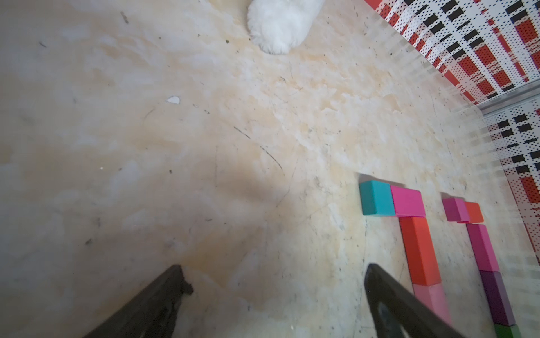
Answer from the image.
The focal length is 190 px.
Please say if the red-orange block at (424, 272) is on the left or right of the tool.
Right

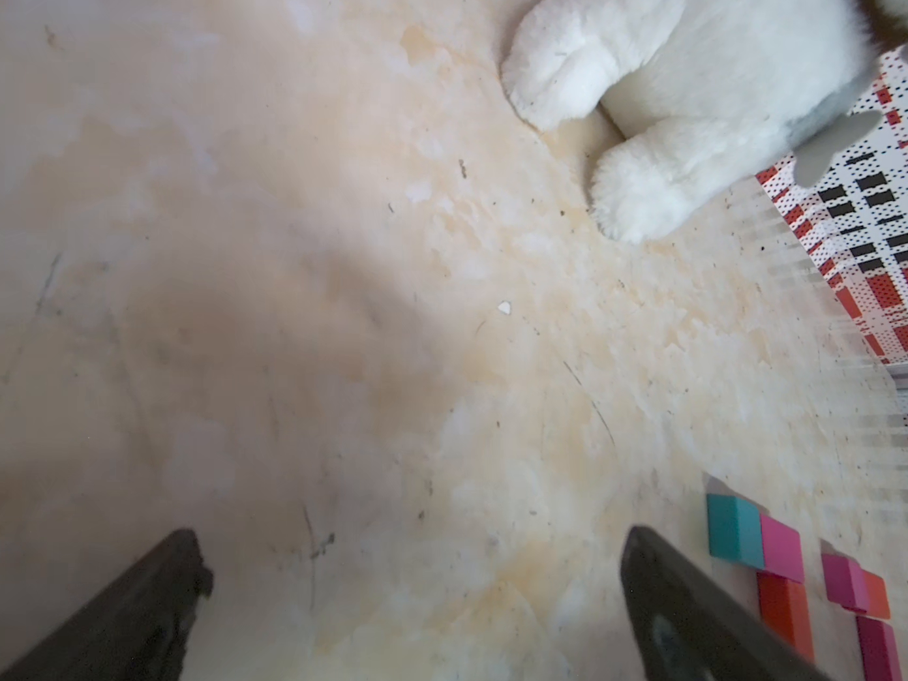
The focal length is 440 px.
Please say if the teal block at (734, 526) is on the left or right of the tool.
Right

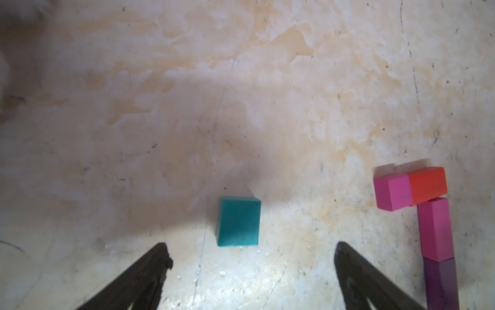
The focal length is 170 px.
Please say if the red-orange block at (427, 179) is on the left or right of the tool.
Right

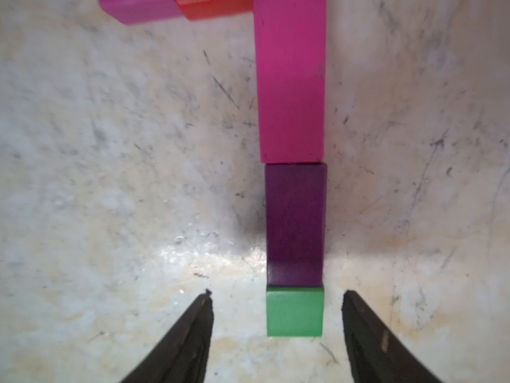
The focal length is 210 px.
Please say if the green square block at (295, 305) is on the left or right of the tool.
Right

